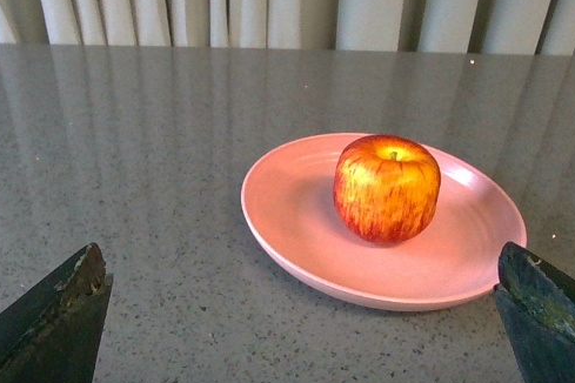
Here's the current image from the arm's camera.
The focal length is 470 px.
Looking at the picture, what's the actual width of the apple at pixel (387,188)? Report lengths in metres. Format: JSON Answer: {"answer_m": 0.068}
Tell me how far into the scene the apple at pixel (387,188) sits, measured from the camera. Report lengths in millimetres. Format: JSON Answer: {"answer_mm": 290}
